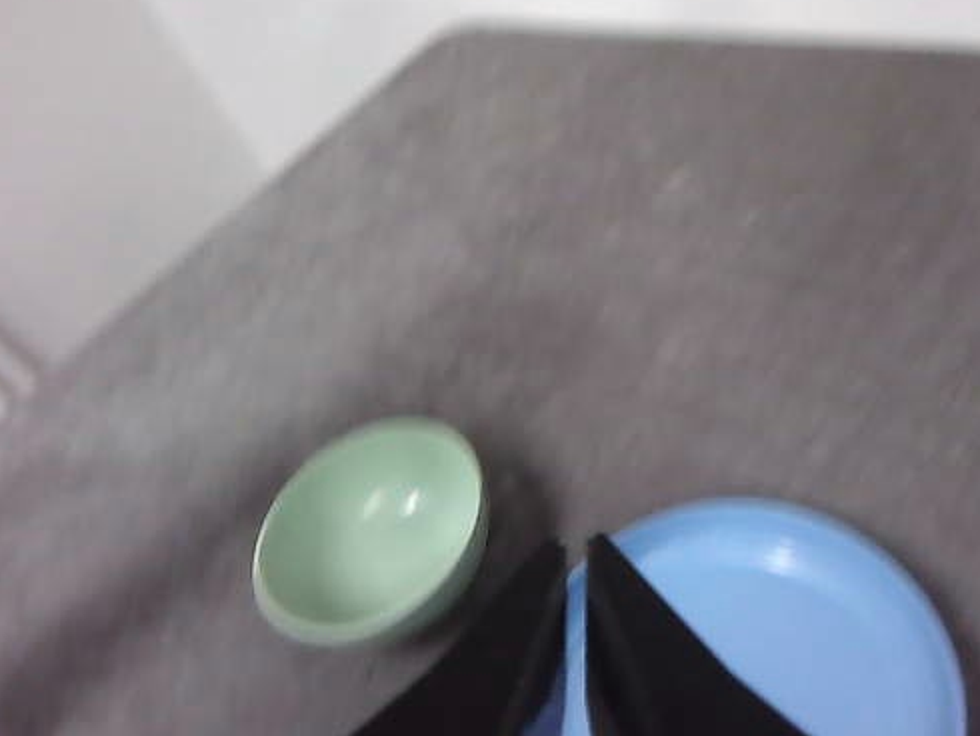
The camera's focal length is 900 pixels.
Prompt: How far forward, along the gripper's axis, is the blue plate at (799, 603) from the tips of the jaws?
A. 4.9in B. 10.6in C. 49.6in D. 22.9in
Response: B.

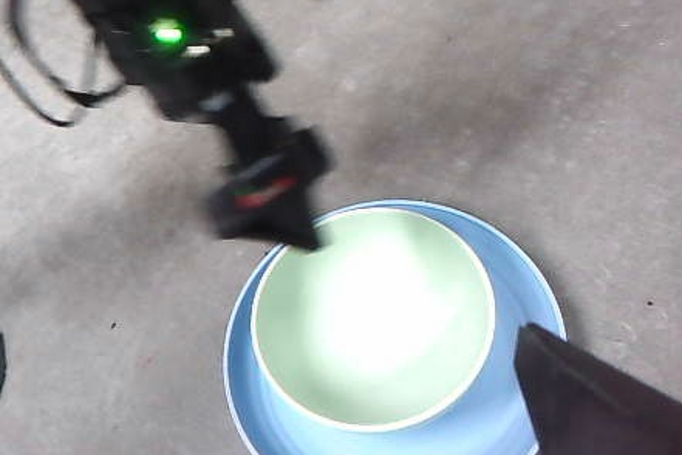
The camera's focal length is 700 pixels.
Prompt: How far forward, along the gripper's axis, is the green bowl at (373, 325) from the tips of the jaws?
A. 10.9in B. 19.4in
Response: A.

